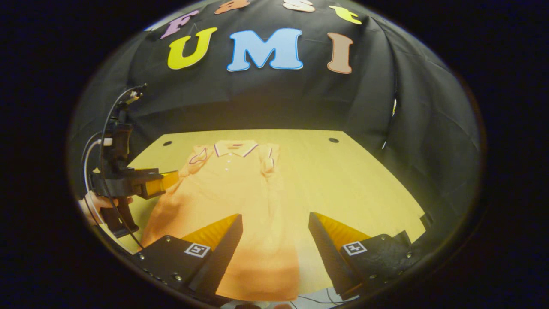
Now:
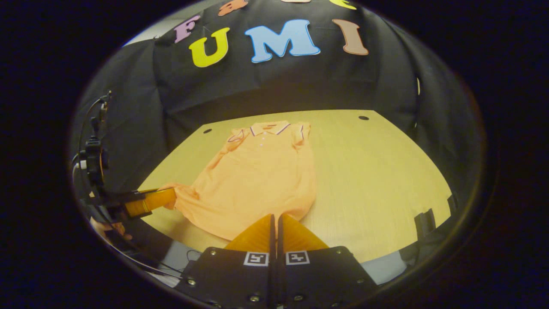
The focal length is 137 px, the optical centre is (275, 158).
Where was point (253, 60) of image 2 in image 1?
[228, 68]
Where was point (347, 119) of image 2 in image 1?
[317, 140]
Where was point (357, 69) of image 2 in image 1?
[335, 89]
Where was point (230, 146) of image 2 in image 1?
[192, 168]
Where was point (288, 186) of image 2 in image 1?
[260, 221]
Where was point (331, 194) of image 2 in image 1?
[307, 229]
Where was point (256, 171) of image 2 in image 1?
[222, 202]
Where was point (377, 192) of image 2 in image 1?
[353, 222]
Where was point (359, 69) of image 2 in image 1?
[337, 89]
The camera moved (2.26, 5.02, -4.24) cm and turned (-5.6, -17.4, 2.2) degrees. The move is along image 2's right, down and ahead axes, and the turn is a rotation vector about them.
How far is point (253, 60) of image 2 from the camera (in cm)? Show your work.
Same point in image 1: (228, 68)
Lens distortion: too large to triangulate
Estimated depth ~ 51.6 cm
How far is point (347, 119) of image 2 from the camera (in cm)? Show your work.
Same point in image 1: (317, 140)
Lens distortion: too large to triangulate
Estimated depth ~ 55.2 cm
